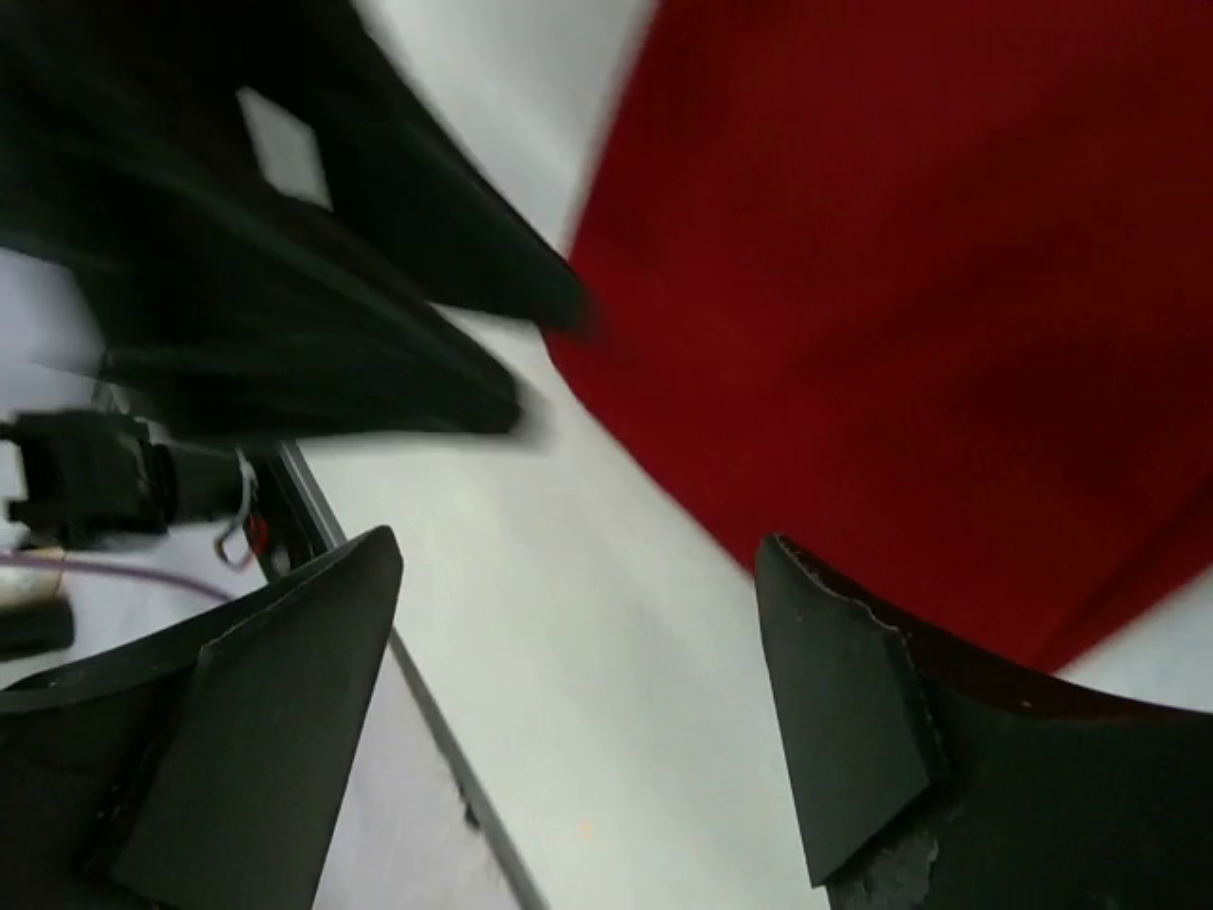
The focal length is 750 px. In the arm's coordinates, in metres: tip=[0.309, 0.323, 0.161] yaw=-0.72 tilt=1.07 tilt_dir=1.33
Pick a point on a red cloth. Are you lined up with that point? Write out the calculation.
Red cloth: at (895, 247)
Where the gripper would land if lowered vertically: (833, 519)
Gap right in the picture ≈ 0.021 m
Gap up in the picture ≈ 0.087 m
Picture right, in the arm's axes = (cos(yaw), sin(yaw)) = (cos(-0.72), sin(-0.72)) = (0.752, -0.659)
Picture up, in the arm's axes = (-sin(yaw), cos(yaw)) = (0.659, 0.752)
Move = gap right · picture right + gap up · picture up = 0.021 · (0.752, -0.659) + 0.087 · (0.659, 0.752) = (0.073, 0.052) m
Goal = tip + move = (0.309, 0.323) + (0.073, 0.052) = (0.382, 0.375) m
Length of the move = √(0.073² + 0.052²) = 0.090 m
Lined up (within 0.02 m)? 0.090 ≥ 0.02, so no
